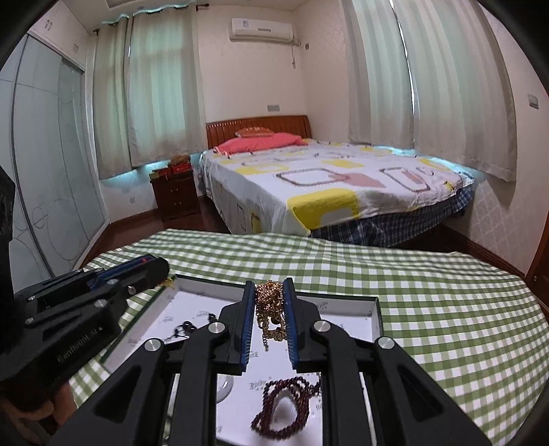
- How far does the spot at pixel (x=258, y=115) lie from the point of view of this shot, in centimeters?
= 235.1
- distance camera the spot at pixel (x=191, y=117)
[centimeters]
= 195.7
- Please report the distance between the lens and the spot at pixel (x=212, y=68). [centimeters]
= 186.7
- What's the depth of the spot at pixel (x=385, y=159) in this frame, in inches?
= 43.7
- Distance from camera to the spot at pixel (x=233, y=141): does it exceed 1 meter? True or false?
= true
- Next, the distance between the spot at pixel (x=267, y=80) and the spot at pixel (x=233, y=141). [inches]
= 43.6
